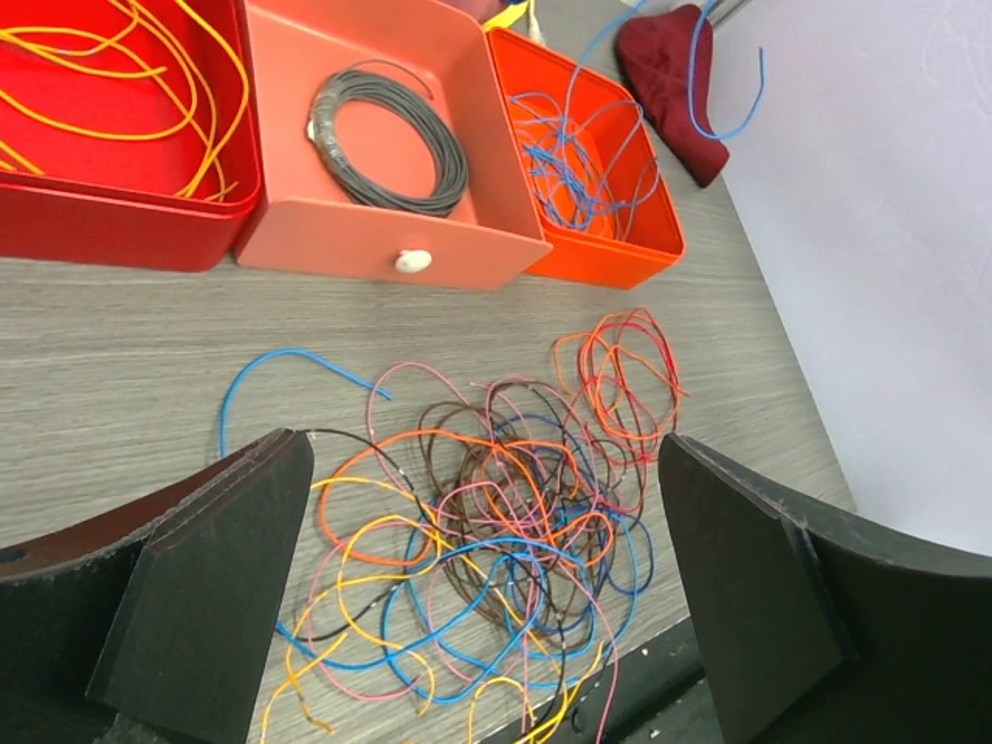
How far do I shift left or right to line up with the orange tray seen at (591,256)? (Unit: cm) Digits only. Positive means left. -7.8
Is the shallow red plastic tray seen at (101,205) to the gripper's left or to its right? left
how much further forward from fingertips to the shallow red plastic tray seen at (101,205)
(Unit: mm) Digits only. 128
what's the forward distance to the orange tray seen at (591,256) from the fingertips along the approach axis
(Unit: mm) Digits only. 285
